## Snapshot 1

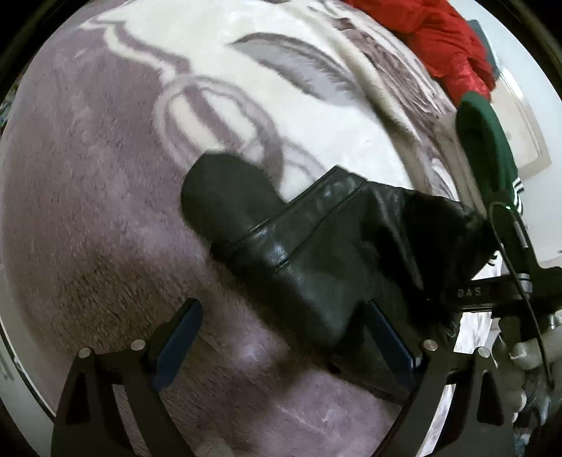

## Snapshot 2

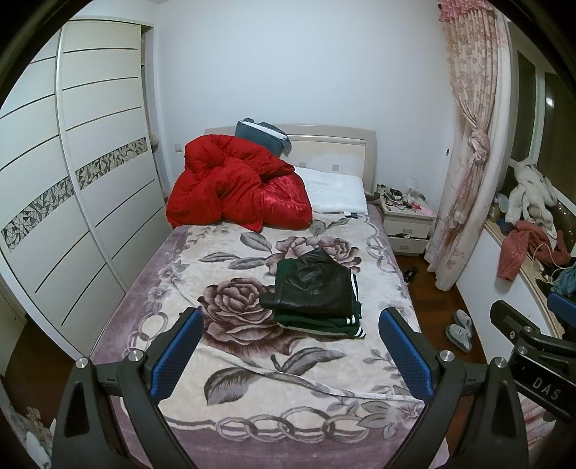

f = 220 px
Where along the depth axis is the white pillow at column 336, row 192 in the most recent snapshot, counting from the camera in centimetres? 155.1
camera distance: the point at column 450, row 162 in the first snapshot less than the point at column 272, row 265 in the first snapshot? no
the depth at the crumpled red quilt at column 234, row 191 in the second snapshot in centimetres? 126.4
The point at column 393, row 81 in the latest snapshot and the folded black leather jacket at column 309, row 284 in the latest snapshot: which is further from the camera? point at column 393, row 81 in the latest snapshot
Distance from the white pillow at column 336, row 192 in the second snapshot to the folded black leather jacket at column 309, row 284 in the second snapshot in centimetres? 99.0
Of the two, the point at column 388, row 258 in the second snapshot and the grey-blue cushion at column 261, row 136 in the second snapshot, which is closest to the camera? point at column 388, row 258 in the second snapshot
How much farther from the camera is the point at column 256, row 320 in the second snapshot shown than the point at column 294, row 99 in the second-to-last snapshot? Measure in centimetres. 65.5
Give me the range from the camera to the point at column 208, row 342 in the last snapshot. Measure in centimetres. 73.6
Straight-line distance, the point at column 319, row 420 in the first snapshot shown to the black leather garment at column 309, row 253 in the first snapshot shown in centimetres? 16.3
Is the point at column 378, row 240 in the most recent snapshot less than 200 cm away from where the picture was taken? yes
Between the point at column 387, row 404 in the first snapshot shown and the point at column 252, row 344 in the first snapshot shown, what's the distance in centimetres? 19.4
